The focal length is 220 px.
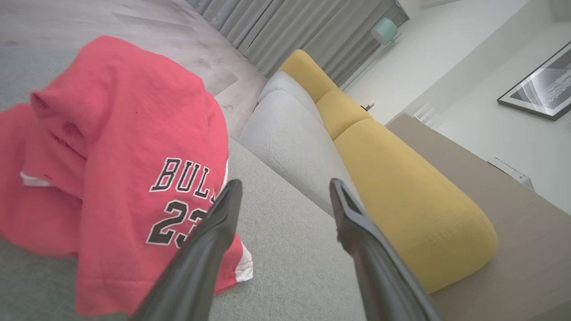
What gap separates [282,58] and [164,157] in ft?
11.861

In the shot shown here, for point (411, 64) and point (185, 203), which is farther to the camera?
point (411, 64)

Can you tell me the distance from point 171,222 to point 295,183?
51.4cm

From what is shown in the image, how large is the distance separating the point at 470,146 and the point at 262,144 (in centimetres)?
155.0

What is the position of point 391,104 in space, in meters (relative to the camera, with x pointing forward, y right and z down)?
(2.009, 0.987, -0.616)

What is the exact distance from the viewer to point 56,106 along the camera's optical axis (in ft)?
0.335

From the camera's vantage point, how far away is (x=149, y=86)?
14.7cm

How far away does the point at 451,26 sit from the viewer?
80.77 inches

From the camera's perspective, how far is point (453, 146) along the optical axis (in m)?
1.240

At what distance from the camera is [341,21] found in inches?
121.96

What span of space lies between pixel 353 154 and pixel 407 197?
1.810 feet

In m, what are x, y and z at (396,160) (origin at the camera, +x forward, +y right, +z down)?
(1.062, 0.544, -0.049)

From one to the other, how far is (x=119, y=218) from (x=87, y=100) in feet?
0.214

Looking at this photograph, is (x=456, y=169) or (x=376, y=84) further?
(x=376, y=84)

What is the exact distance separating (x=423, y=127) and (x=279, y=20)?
264.3 cm

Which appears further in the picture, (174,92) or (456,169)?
(456,169)

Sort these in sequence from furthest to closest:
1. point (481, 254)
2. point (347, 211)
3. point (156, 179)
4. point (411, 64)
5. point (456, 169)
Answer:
point (411, 64) → point (456, 169) → point (481, 254) → point (156, 179) → point (347, 211)

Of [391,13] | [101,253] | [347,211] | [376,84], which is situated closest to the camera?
[347,211]

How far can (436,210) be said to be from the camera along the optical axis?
75.5 cm

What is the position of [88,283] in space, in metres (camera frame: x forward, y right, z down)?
(0.100, -0.095, 0.055)

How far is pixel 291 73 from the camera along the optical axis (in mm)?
2661

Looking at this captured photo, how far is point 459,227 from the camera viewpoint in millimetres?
698

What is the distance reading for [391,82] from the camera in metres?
2.268
